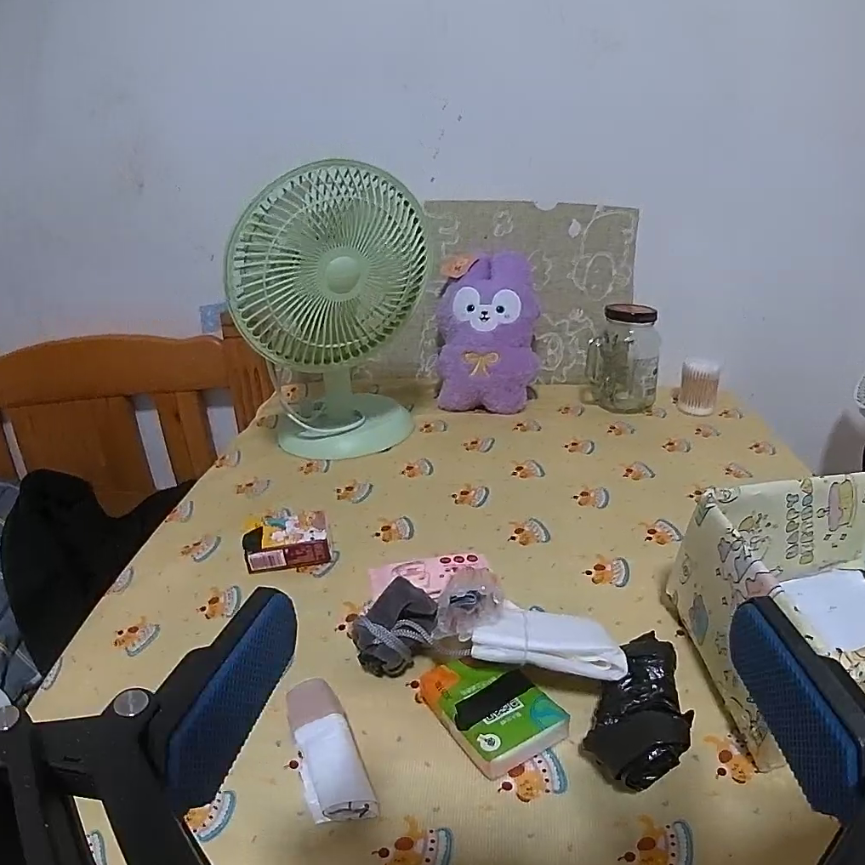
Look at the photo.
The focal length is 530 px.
- In a re-render with exponential distance fog, which would show weaker contrast, the purple plush rabbit or the mint-green fan?
- the purple plush rabbit
- Which way, right or left, would the purple plush rabbit travel in the picture if someone kicked it straight away from the mint-green fan?
- right
- Which side of the purple plush rabbit, right or left as the camera sees it, would you poke so that it slides closer to the mint-green fan?
- right
- Lowering the maximum range of a depth filter until one of the purple plush rabbit or the mint-green fan is dropped, which goes first?
- the purple plush rabbit
